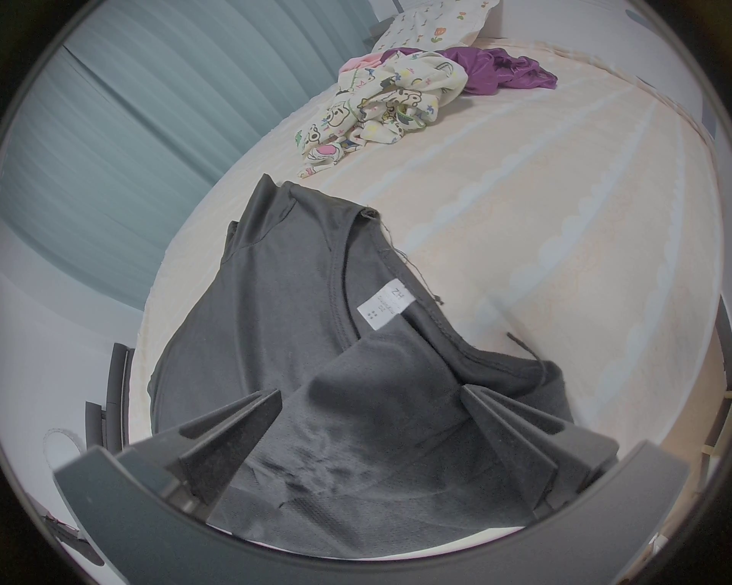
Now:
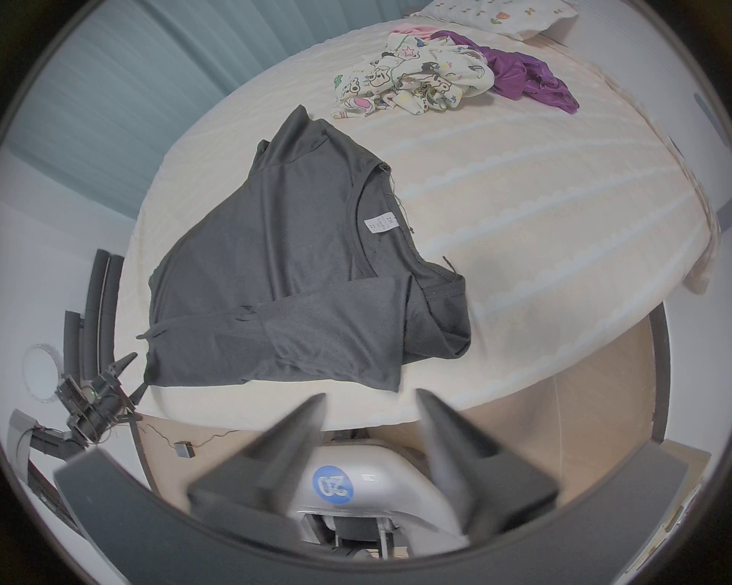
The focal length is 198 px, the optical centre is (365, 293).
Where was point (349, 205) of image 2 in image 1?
[331, 281]
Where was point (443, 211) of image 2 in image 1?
[479, 253]
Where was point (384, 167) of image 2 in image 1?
[369, 213]
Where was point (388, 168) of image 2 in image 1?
[375, 213]
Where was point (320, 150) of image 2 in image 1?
[290, 217]
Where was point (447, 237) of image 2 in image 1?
[501, 296]
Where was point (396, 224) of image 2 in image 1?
[410, 298]
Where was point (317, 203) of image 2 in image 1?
[291, 288]
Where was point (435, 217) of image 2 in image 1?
[469, 266]
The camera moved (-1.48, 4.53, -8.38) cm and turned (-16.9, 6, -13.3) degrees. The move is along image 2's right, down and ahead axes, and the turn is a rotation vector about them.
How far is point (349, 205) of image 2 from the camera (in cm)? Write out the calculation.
Same point in image 1: (331, 281)
Lens distortion: small
Corrected for the turn = (331, 281) rotated by (16.9, -6, 13.3) degrees = (317, 208)
Disparity in x = 317 − 349 = -32 px
Pixels from centre = 317 − 365 = -48 px
Depth = (focal length × move right − pixels from centre × move ahead) ÷ disparity = (198 × (-1.48) − (-48) × (-8.38)) ÷ (-32) = (-293.04 − 402.24) ÷ (-32) = -695.28 ÷ (-32) = 21.7 cm
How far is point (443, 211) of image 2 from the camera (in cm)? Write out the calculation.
Same point in image 1: (479, 253)
Lens distortion: too large to triangulate
Estimated depth ≈ 20.0 cm
